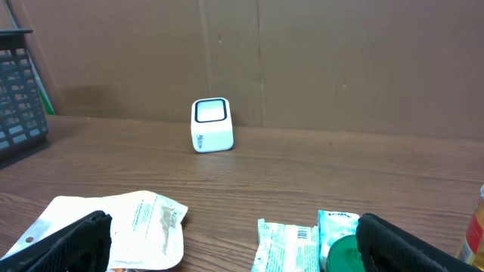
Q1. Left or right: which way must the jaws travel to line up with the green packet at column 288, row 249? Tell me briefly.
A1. Right, I think.

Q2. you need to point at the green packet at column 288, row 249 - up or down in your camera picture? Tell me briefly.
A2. In the picture, down.

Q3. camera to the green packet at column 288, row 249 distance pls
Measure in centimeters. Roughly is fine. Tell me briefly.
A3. Around 27 cm.

